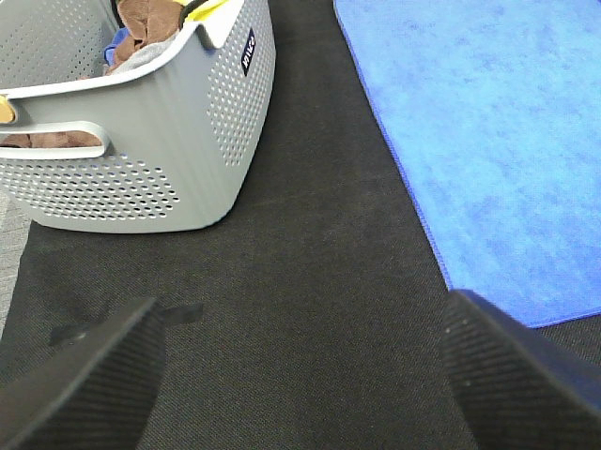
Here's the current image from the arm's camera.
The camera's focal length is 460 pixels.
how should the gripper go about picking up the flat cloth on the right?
pinch it gently at a corner or edge and lift slowly so it doesn't bunch up.
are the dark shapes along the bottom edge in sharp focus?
no, they're blurry
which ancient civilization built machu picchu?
the inca
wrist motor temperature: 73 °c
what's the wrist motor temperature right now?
73 °c
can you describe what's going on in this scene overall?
a blue cloth is spread out flat on a black fabric surface. next to it is a grey plastic basket with holes in its sides, holding brown, blue and yellow items. two blurry dark shapes, likely the gripper's fingers, poke in at the bottom.
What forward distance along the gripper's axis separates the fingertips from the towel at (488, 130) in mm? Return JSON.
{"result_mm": 380}
